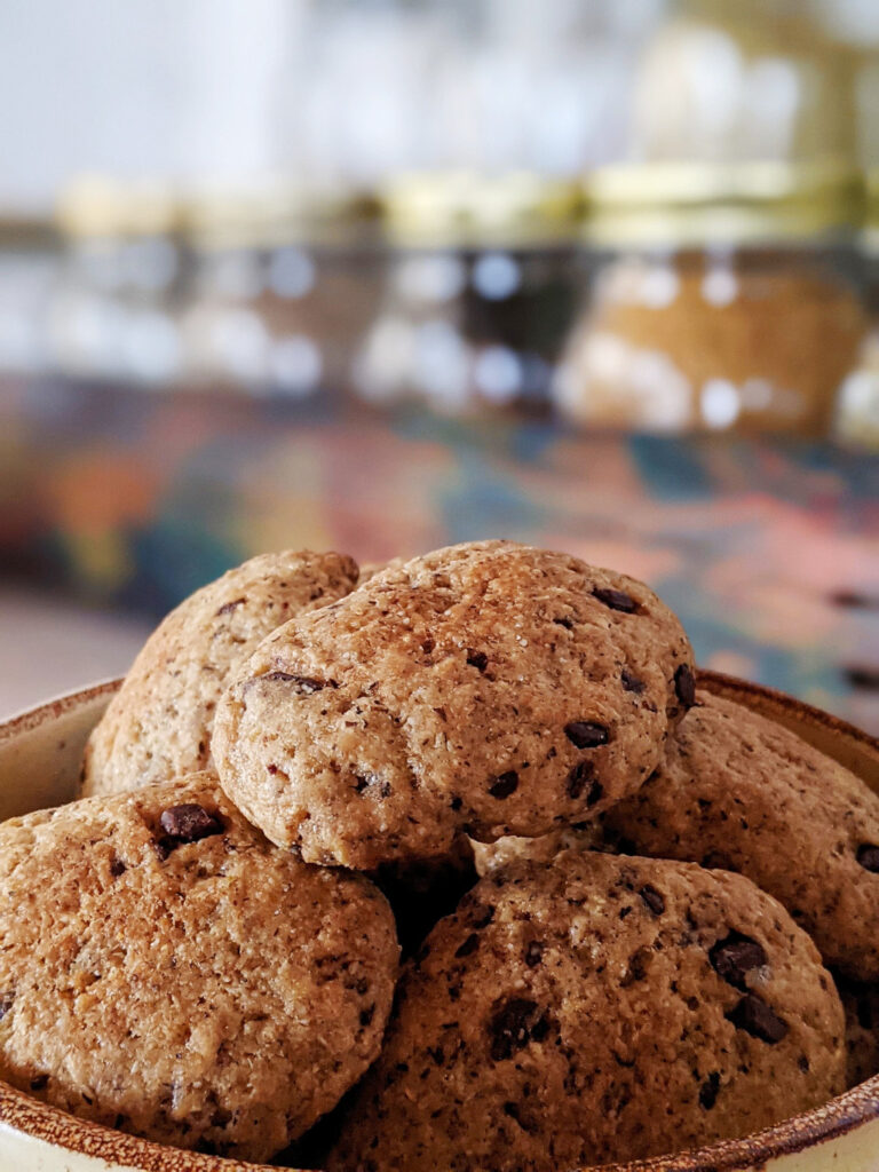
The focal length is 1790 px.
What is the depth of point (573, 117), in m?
0.519
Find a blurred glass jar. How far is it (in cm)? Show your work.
Position in the image: (718, 299)
Opposite edges: (555, 395), (858, 214)
Size in pixels = √((858 − 555)² + (395 − 214)²) = 353 px
Physical size ≈ 9.0 cm
Depth = focal length × physical size / size in pixels = 1790 × 9.0 / 353 = 45.6 cm
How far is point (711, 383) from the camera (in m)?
0.448
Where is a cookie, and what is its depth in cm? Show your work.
Position in the image: (452, 706)
Opposite edges: (216, 767), (688, 643)
Size in pixels = √((688 − 216)² + (767 − 643)²) = 488 px
Physical size ≈ 6.5 cm
Depth = focal length × physical size / size in pixels = 1790 × 6.5 / 488 = 23.8 cm
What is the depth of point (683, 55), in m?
0.483
